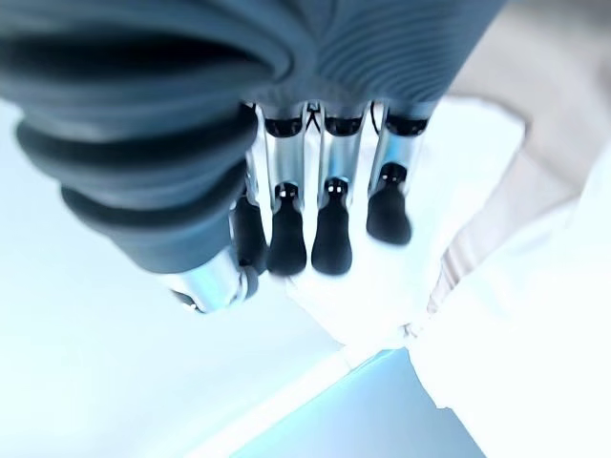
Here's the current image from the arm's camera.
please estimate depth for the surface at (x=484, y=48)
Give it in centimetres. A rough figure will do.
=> 23
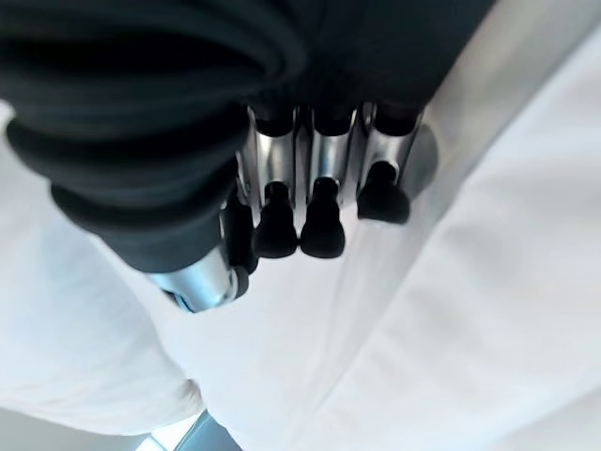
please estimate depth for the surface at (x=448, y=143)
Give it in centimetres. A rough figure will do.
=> 11
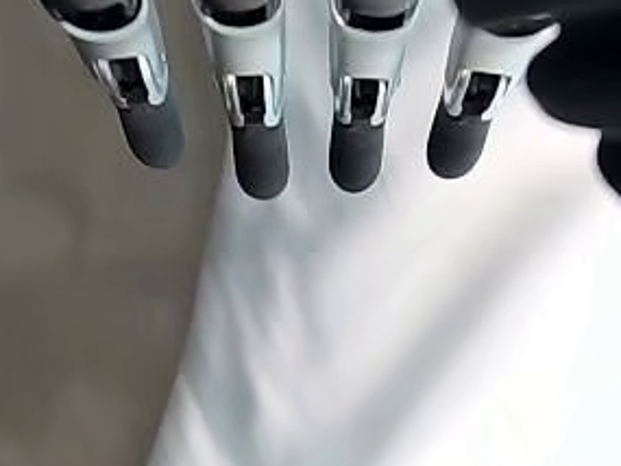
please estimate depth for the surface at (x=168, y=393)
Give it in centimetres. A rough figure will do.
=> 35
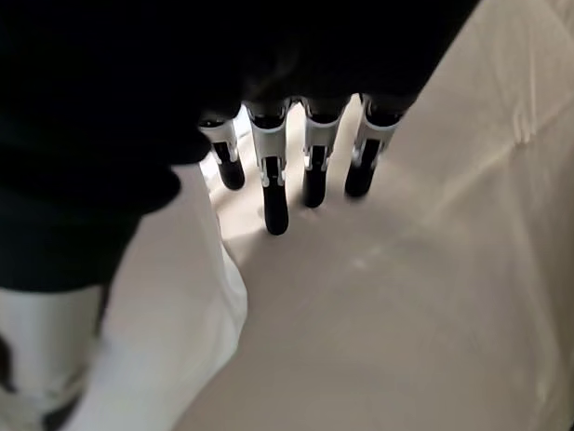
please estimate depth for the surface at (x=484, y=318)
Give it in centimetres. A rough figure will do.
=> 23
